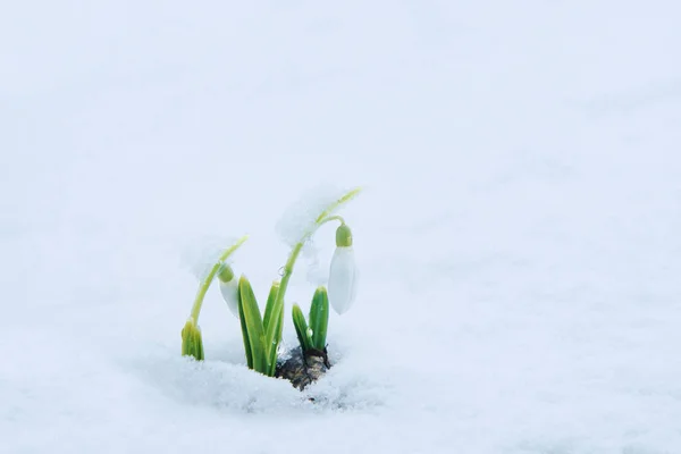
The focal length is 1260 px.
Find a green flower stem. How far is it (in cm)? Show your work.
Position in the image: (302, 242)
Opposite edges: (275, 309), (355, 187)
Apparent size = sqrt((355 - 275)^2 + (309 - 187)^2) = 146 px
True size: about 4.0 cm
Depth = focal length * true size / apparent size = 1260 * 4.0 / 146 = 34.5 cm
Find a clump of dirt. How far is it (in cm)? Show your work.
Position in the image: (303, 367)
Opposite edges: (275, 375), (328, 360)
Apparent size = sqrt((328 - 275)^2 + (375 - 360)^2) = 55 px
True size: about 1.6 cm
Depth = focal length * true size / apparent size = 1260 * 1.6 / 55 = 36.7 cm
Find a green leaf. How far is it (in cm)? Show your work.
Position in the image: (252, 325)
Opposite edges: (242, 276), (262, 372)
Apparent size = sqrt((262 - 242)^2 + (372 - 276)^2) = 98 px
True size: about 2.7 cm
Depth = focal length * true size / apparent size = 1260 * 2.7 / 98 = 34.7 cm
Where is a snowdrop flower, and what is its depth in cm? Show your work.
Position in the image: (343, 272)
Opposite edges: (341, 313), (344, 224)
Apparent size = sqrt((344 - 341)^2 + (313 - 224)^2) = 89 px
True size: about 2.5 cm
Depth = focal length * true size / apparent size = 1260 * 2.5 / 89 = 35.4 cm
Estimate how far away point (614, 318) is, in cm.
38.2
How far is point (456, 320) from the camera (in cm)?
39.7
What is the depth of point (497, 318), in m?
0.394
